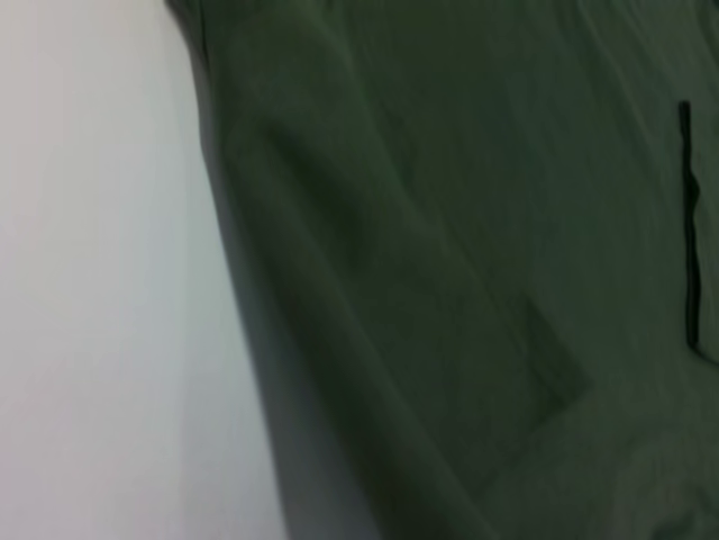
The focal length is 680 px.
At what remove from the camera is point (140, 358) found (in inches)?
7.04

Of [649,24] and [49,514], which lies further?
[649,24]

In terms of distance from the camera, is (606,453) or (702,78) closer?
(606,453)

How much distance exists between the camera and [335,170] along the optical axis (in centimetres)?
22.5

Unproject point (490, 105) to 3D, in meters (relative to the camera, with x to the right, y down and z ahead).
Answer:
(0.062, -0.076, 0.310)

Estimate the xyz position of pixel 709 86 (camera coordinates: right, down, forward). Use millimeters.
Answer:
(257, -136, 498)

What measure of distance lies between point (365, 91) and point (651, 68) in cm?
26.6

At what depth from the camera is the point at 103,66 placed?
0.636ft

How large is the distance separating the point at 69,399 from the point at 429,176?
6.27 inches

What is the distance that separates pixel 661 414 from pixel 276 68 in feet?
0.820

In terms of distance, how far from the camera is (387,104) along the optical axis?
0.264 meters

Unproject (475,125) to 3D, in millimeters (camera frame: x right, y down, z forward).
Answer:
(54, -65, 298)

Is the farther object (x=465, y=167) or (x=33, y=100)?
(x=465, y=167)

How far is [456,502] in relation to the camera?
223 mm

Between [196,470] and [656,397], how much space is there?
247 mm

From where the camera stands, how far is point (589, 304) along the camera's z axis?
1.053 ft

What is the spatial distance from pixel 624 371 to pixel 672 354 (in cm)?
5.2

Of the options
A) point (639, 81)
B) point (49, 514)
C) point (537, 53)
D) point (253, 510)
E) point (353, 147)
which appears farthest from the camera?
point (639, 81)

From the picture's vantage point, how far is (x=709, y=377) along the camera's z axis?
1.244 ft

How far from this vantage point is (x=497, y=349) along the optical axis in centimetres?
26.9

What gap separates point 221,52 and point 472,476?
16.6 cm

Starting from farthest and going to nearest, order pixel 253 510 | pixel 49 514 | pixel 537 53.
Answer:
pixel 537 53, pixel 253 510, pixel 49 514

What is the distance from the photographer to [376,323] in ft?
0.758
